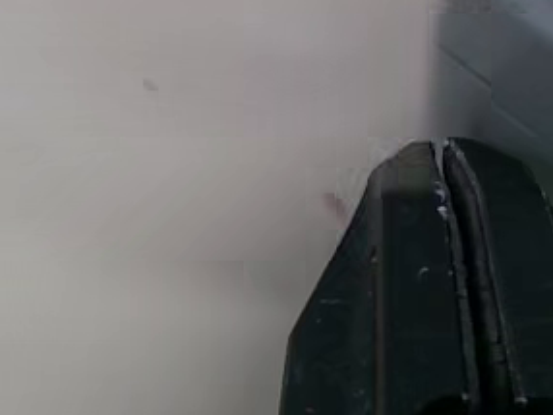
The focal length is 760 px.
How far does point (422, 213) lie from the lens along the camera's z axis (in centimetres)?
7.4

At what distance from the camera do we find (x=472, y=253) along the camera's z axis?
70 millimetres

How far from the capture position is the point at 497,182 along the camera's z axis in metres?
0.076

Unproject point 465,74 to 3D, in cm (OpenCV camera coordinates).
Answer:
(2.1, -1.5, 8.3)

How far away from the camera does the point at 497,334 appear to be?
61mm

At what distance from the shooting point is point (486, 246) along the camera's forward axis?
69 mm

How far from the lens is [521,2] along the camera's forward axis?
0.071m

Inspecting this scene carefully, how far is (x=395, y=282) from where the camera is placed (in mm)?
67

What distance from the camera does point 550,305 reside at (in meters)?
0.063

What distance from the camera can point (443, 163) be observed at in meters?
0.086
